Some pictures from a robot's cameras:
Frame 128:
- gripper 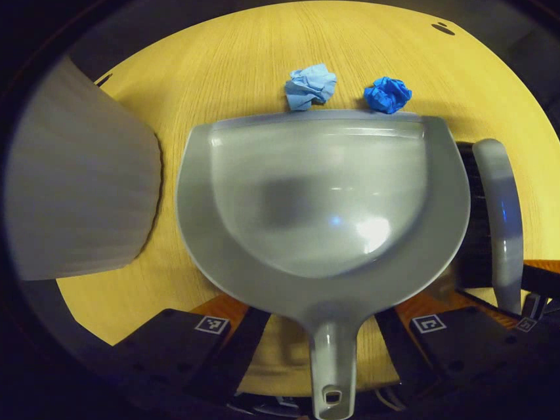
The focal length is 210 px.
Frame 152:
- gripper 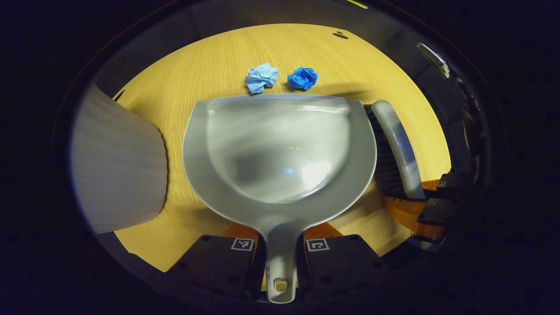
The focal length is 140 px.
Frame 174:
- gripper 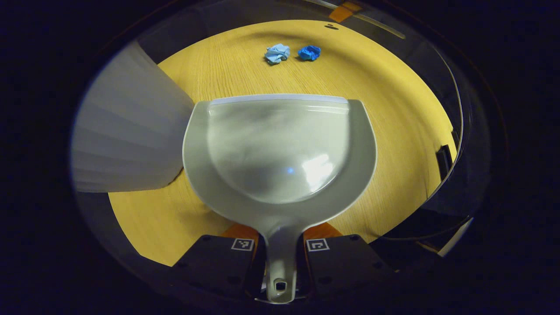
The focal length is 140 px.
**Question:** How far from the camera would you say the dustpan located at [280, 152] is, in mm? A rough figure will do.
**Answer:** 137 mm

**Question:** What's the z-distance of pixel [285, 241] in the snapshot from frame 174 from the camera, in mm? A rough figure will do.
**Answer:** 90 mm

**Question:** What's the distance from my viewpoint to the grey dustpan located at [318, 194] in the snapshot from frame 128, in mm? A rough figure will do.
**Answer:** 136 mm

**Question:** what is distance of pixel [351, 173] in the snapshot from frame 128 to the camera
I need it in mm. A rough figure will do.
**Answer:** 133 mm

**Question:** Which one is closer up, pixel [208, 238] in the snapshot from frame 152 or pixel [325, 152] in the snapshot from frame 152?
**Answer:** pixel [208, 238] in the snapshot from frame 152

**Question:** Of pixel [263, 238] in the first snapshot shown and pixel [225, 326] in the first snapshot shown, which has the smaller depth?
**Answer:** pixel [225, 326] in the first snapshot shown

